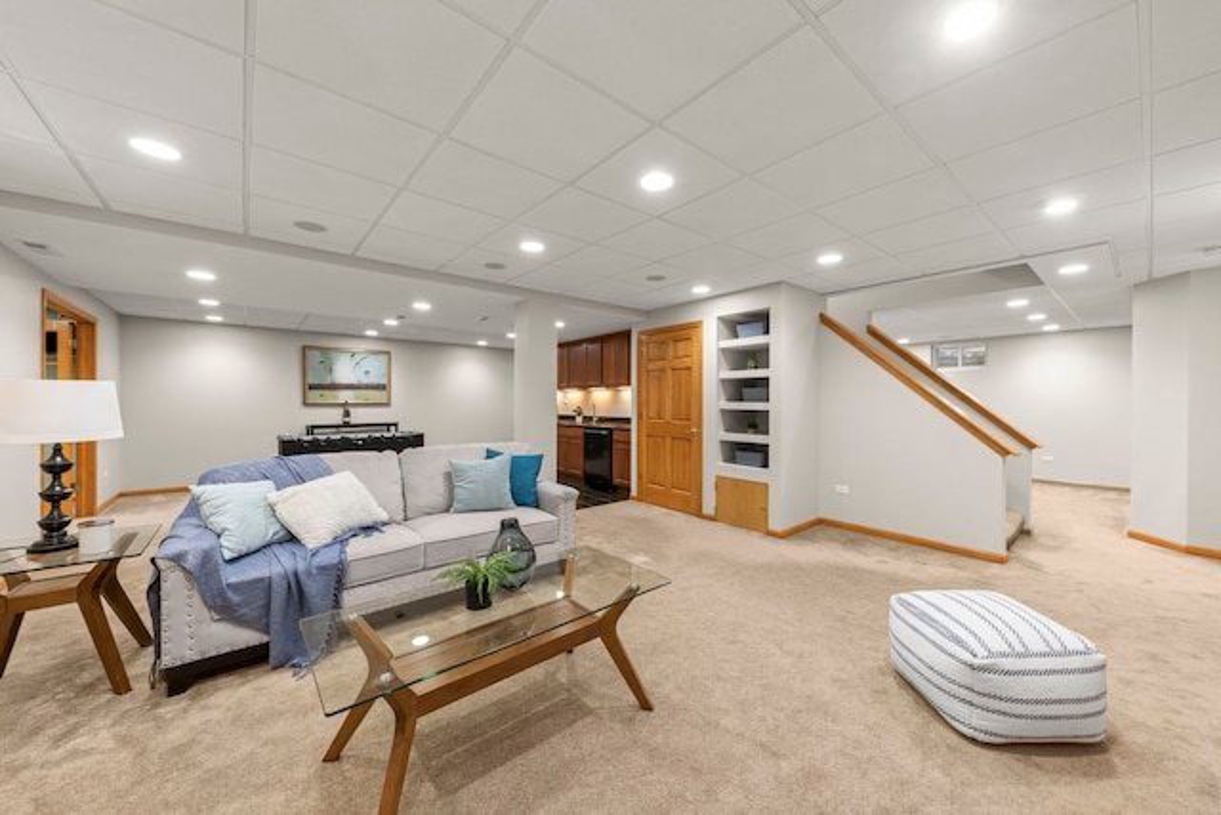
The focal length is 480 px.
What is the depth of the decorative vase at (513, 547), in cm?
226.8
